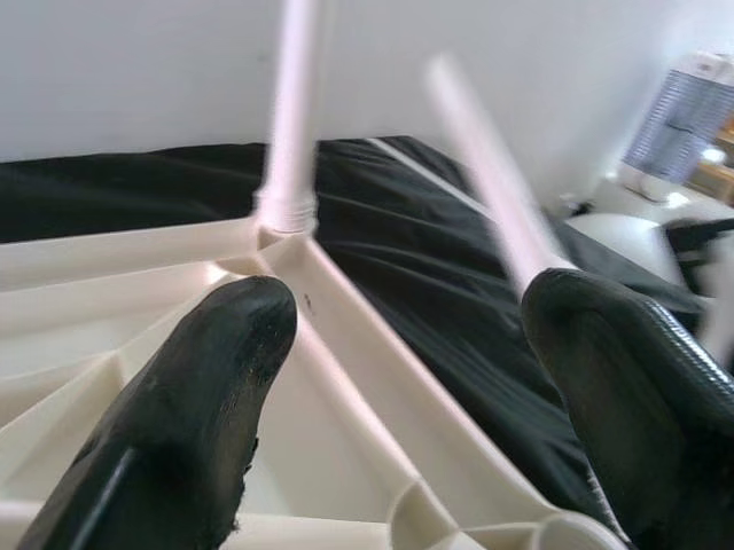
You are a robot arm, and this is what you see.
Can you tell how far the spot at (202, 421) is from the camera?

6.0 centimeters.

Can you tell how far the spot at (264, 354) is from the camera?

8.1 centimeters.

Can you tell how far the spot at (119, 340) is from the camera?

26.4 centimeters.

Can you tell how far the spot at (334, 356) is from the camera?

31.0 centimeters.

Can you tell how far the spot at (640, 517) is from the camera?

6.7 centimeters.

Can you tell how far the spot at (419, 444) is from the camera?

26.7 centimeters.

